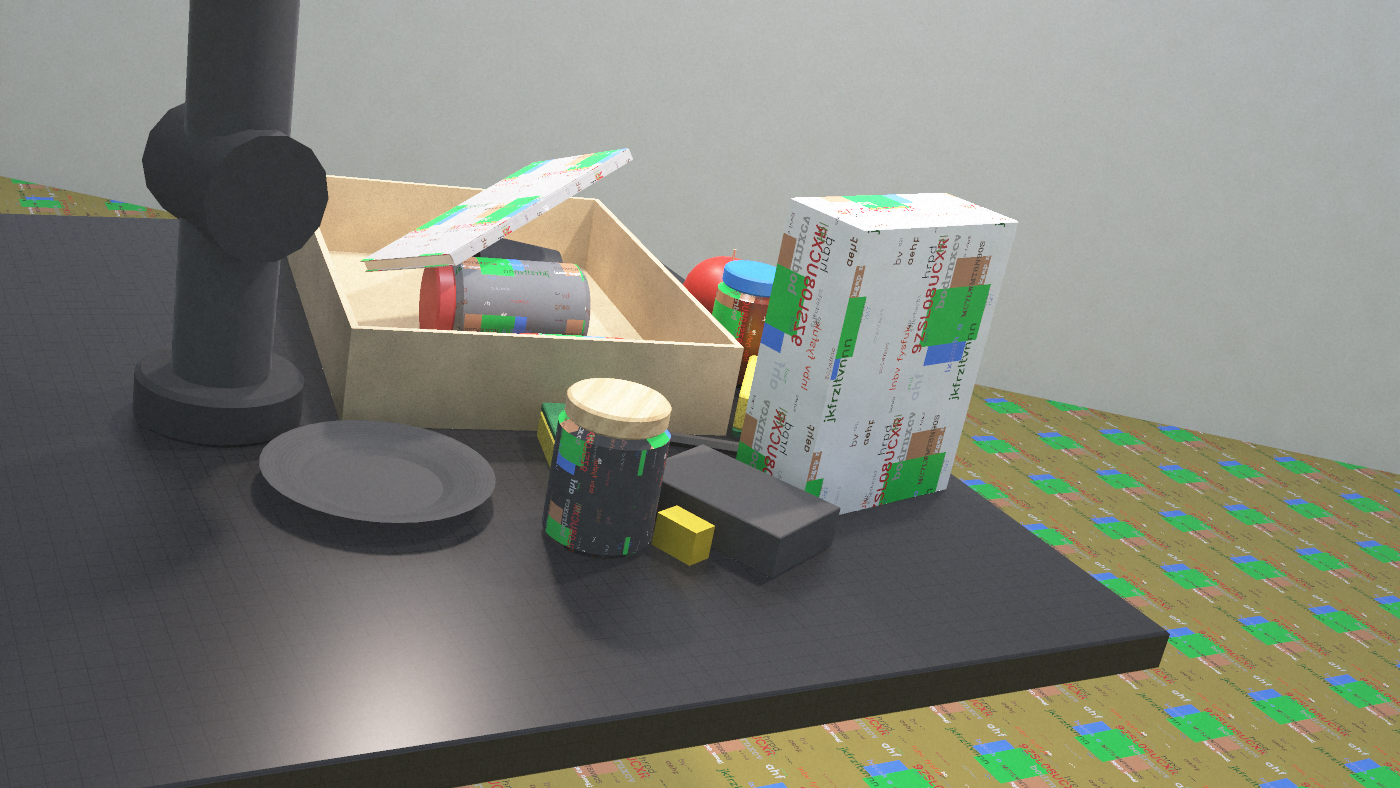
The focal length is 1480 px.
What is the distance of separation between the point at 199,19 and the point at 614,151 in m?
0.425

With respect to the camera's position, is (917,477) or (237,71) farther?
(917,477)

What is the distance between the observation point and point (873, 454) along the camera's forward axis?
1.072m

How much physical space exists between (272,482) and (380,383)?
5.84 inches

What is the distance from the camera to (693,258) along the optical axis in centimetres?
361.8

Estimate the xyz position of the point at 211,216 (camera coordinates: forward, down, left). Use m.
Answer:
(0.925, -0.111, 0.305)

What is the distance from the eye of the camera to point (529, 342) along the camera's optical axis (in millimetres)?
1084

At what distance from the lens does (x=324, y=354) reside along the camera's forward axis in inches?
45.07

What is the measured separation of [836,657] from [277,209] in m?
0.454

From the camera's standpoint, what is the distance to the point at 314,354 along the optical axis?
117.3cm

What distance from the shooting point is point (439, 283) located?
117.5 centimetres

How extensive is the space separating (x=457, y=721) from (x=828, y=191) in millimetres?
2874

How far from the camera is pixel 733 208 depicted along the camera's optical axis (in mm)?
3564

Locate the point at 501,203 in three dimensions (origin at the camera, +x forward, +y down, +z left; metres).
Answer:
(1.244, -0.160, 0.166)

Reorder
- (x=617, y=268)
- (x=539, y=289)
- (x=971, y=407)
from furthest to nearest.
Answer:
(x=971, y=407) → (x=617, y=268) → (x=539, y=289)

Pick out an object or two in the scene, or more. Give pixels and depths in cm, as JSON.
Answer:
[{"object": "plate", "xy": [377, 471], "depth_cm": 99.4}, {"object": "box", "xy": [748, 510], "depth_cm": 98.2}]

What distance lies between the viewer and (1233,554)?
9.709ft

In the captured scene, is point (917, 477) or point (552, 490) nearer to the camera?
point (552, 490)
